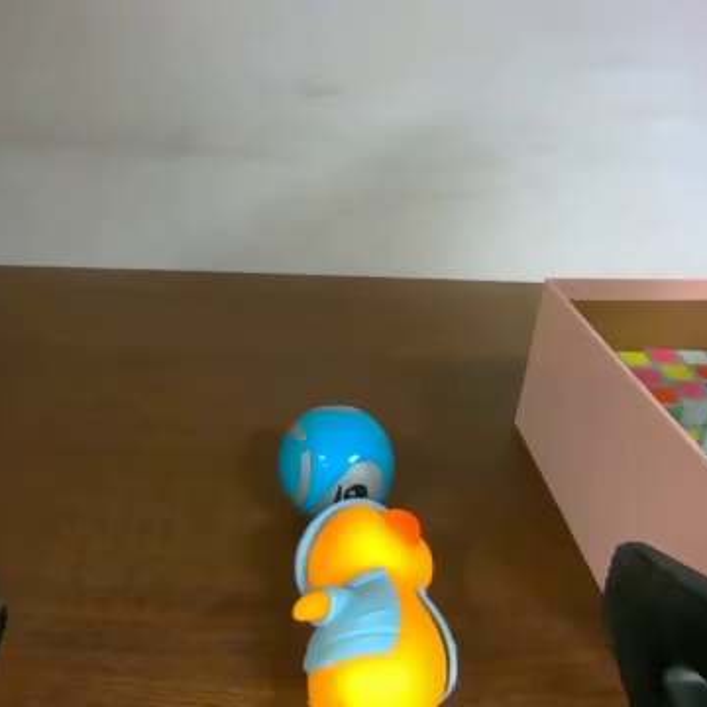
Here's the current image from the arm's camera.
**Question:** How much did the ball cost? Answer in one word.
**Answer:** Unknown

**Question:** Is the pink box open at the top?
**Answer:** Yes, the pink box is open at the top.

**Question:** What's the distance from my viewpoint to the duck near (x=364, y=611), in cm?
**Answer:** 23

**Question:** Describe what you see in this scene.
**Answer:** A glowing yellow-orange toy figure with light blue clothing is on a brown wooden surface, with a shiny blue ball just behind it. To the right is an open pink box with something covered in multicolored squares inside. A pale wall fills the background, and dark gripper parts show at the edges.

